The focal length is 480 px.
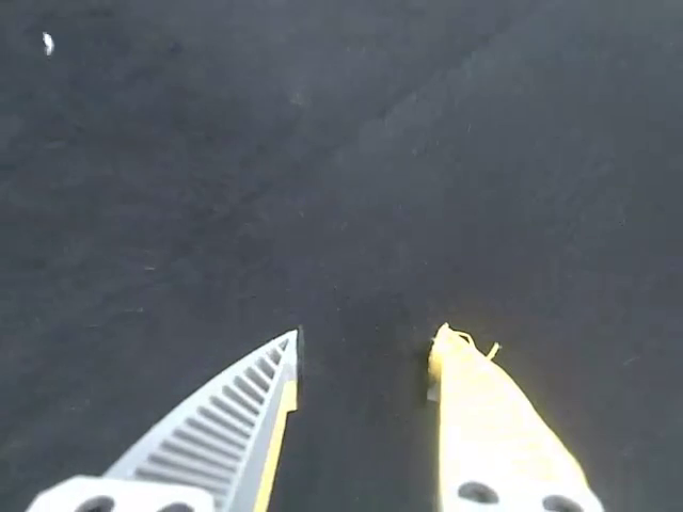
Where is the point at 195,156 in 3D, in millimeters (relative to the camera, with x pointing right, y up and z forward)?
(-52, 37, 186)

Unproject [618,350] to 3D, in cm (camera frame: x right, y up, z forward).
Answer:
(15.2, -5.2, 25.8)

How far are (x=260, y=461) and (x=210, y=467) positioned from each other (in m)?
0.012

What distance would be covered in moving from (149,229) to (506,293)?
0.164m

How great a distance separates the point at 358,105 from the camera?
0.658 feet

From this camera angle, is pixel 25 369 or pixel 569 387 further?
pixel 569 387

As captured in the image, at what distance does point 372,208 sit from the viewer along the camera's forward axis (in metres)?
0.209

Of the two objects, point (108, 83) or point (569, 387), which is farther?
point (569, 387)

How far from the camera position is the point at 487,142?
0.220 meters

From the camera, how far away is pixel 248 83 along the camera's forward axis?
188 mm

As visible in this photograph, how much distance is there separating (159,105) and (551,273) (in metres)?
0.193

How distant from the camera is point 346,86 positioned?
0.198 metres

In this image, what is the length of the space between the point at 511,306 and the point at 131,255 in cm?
17.3

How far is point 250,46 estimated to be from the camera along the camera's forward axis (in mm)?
186

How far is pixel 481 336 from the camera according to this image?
234 millimetres

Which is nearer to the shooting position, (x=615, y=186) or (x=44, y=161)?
(x=44, y=161)

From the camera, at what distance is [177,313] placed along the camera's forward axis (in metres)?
0.193

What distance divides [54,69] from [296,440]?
0.570ft

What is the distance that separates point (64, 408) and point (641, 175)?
0.283m

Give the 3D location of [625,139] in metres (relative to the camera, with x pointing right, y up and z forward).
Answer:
(0.145, 0.056, 0.239)

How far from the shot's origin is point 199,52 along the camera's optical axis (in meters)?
0.181
